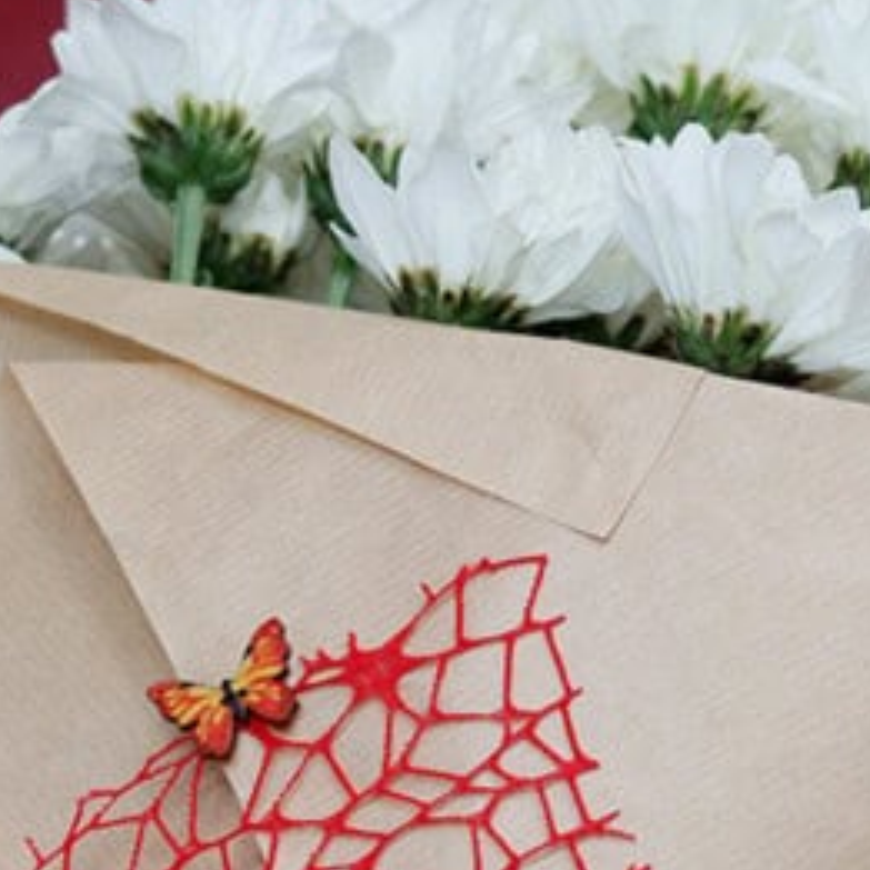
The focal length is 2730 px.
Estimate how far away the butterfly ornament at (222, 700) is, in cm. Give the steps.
Endpoints: (158, 716), (290, 642)
Physical span ~ 3.7 cm
Span in pixels = sqrt((290 - 158)**2 + (716 - 642)**2) = 151 px
Depth = focal length * physical span / span in pixels = 2730 * 3.7 / 151 = 66.9 cm
